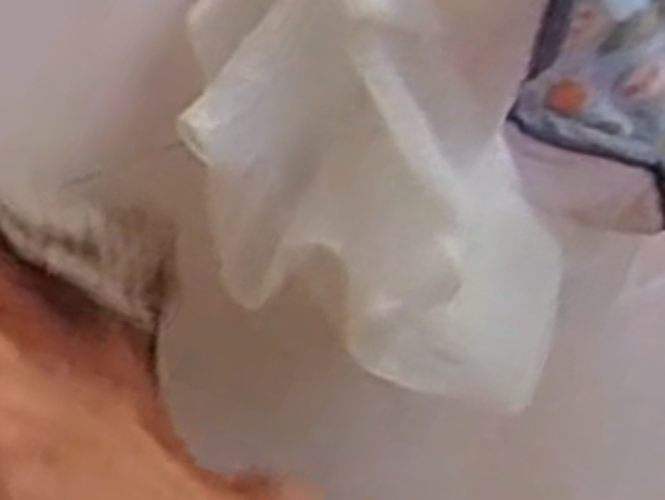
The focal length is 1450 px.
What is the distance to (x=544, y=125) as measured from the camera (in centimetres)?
45.4

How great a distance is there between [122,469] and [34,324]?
46 mm

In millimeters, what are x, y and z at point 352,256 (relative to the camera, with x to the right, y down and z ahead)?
(5, 2, 403)

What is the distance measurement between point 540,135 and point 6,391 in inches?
7.31

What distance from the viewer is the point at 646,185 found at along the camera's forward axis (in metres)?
0.47

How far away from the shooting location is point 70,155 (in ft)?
1.39

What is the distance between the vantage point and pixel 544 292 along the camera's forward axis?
0.44 m

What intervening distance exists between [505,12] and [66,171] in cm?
13.5

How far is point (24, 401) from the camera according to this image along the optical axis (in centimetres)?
37.3

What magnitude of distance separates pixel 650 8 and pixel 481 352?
0.379 ft

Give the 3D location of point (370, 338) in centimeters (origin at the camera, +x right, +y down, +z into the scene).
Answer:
(1.1, 2.5, 41.1)

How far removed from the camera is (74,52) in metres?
0.41

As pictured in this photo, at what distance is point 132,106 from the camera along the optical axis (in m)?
0.42

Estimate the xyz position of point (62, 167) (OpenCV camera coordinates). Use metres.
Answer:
(-0.080, -0.025, 0.425)

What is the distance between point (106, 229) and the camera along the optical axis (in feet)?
1.29

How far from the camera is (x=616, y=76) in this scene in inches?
17.70
